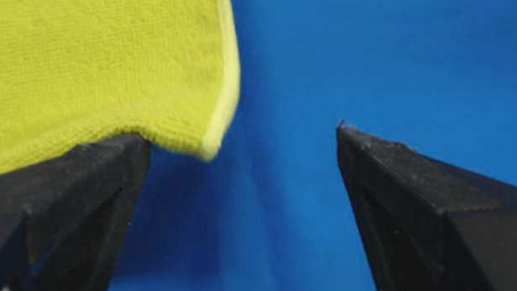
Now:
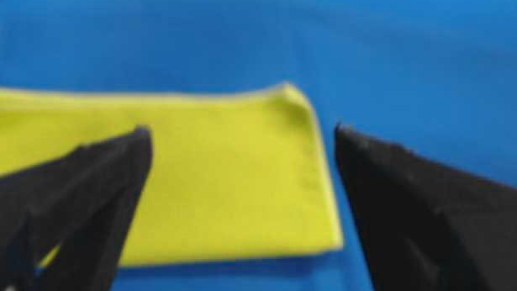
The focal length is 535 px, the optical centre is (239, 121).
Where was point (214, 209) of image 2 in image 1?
hidden
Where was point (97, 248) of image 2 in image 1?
on the gripper
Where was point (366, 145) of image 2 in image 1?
on the gripper
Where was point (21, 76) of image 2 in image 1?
out of view
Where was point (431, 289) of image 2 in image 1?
on the gripper
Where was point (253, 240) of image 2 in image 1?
hidden
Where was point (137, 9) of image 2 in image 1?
out of view
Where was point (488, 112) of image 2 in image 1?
out of view
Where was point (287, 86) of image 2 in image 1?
out of view
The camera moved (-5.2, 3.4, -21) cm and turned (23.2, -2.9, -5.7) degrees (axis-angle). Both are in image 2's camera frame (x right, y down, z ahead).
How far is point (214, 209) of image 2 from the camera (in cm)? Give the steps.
Same point in image 1: hidden, so can't triangulate
Depth by eye ≈ 38.5 cm
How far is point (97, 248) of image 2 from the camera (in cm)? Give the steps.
Same point in image 1: it moves with the camera, so can't triangulate
Depth by eye ≈ 13.1 cm
